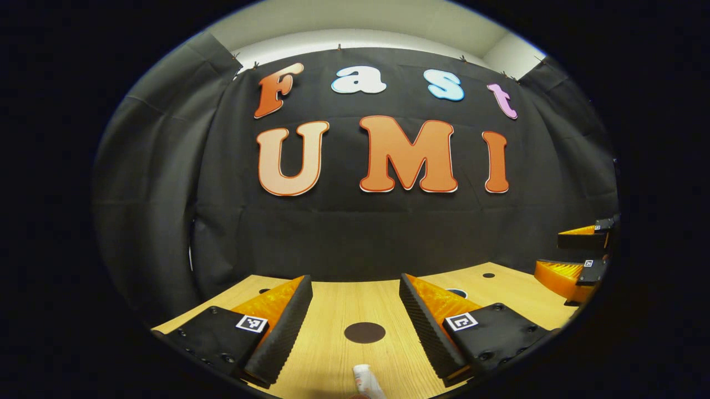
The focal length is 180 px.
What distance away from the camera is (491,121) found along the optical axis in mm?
556

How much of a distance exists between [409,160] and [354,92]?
15.41 inches

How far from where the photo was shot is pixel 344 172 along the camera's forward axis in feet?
1.968

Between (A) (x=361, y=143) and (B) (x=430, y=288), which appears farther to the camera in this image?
(A) (x=361, y=143)

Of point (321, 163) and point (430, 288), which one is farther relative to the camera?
point (321, 163)

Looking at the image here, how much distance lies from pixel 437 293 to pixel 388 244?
1.732 feet

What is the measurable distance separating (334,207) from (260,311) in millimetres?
533

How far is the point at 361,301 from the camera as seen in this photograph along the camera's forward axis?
46.4 centimetres

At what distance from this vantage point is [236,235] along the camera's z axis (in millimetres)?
615

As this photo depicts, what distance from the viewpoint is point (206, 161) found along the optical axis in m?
0.516

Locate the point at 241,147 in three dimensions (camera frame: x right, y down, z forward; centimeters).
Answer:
(-48.7, -27.5, 61.0)

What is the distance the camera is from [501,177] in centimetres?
55.7

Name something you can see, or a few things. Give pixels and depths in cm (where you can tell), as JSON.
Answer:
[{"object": "black cloth wall", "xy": [355, 233], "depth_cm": 61.1}, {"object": "pale wall", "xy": [360, 40]}, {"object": "wooden counter", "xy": [333, 332], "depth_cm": 30.1}]

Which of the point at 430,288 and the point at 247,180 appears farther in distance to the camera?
the point at 247,180

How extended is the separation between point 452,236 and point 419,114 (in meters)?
0.571

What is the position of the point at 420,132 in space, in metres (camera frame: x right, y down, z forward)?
(0.248, -0.308, 0.590)

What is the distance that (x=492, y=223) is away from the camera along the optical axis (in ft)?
1.901

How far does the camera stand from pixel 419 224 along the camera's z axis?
1.998ft
